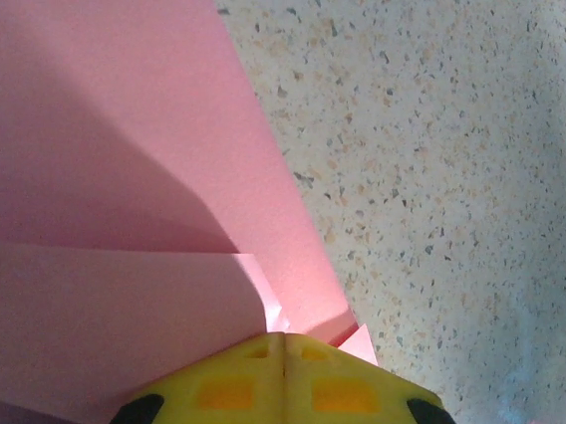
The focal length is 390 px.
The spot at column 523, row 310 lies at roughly 7.0 inches from the camera.
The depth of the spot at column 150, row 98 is 3.0 inches.
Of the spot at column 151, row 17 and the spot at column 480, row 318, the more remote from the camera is the spot at column 480, row 318.
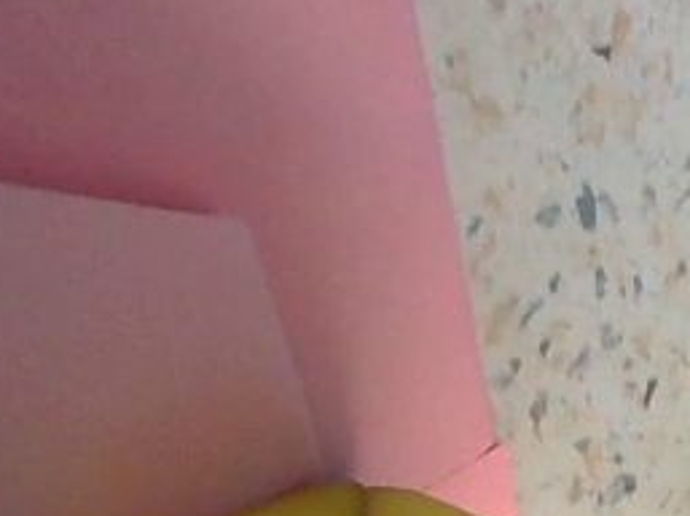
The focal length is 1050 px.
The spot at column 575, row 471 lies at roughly 4.7 inches from the camera.
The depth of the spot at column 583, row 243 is 4.3 inches.
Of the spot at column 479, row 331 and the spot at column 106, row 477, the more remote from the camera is the spot at column 479, row 331.
